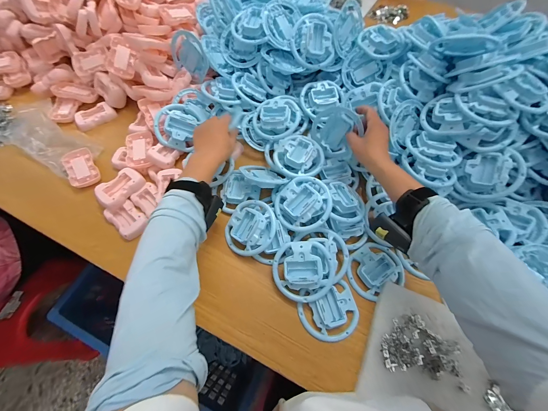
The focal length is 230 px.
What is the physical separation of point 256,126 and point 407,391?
0.539 meters

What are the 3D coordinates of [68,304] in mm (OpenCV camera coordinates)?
(-600, 290, 674)

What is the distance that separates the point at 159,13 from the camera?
0.540 m

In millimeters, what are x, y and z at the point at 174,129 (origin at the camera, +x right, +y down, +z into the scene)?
(-208, -159, 484)

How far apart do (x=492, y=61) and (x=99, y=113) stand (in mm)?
809

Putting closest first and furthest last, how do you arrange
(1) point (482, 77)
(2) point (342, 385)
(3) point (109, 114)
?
(2) point (342, 385), (1) point (482, 77), (3) point (109, 114)

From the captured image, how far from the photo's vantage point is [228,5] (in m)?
0.512

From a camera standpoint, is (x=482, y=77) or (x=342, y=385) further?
(x=482, y=77)

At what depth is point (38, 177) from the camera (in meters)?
0.505

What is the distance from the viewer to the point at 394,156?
46.9 centimetres

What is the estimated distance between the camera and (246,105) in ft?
1.762

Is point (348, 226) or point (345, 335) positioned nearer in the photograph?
point (345, 335)

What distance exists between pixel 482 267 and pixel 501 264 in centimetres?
1.7

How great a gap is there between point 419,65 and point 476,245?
375 mm

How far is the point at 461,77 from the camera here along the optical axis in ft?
1.392

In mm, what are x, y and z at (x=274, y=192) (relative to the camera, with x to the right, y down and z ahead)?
(0, -28, 475)

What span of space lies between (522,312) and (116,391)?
13.51 inches

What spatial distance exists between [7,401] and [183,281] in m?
1.317

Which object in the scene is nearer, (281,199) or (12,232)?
(281,199)

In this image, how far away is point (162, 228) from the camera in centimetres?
27.9

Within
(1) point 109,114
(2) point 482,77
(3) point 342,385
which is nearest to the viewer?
(3) point 342,385

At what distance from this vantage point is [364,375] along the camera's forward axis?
0.360 meters

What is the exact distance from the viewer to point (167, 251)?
10.58 inches
